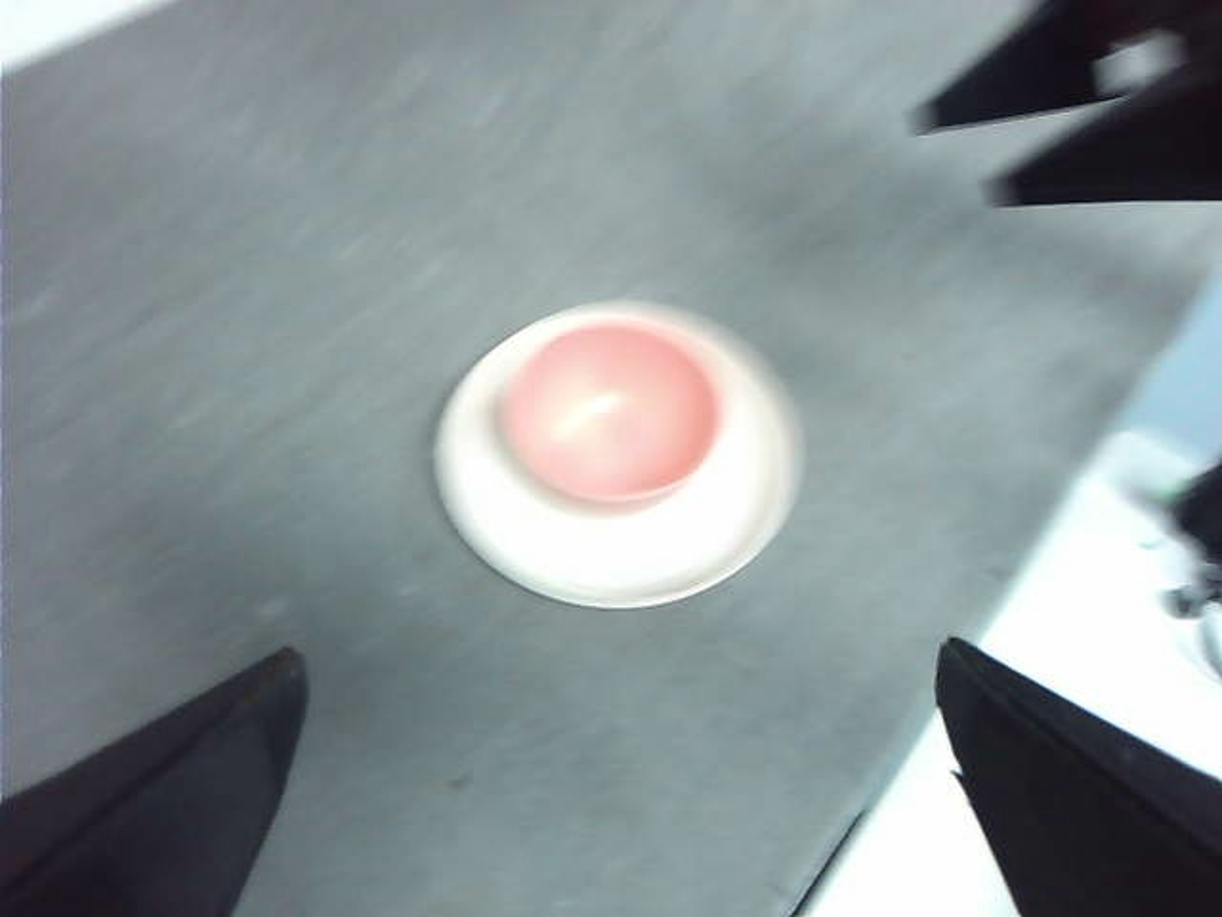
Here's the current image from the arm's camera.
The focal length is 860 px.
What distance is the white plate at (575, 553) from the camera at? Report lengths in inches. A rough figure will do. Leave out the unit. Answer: 19
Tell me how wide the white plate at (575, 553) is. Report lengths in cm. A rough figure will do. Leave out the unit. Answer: 22
